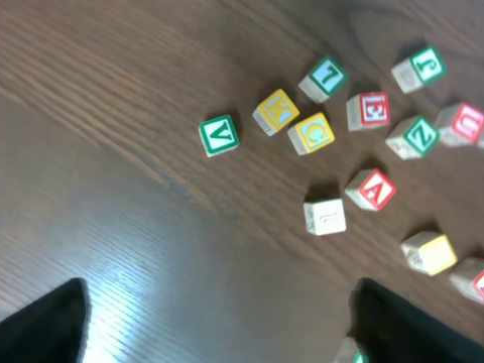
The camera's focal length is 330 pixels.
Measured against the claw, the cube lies right.
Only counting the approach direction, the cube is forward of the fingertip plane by 8.1 inches.
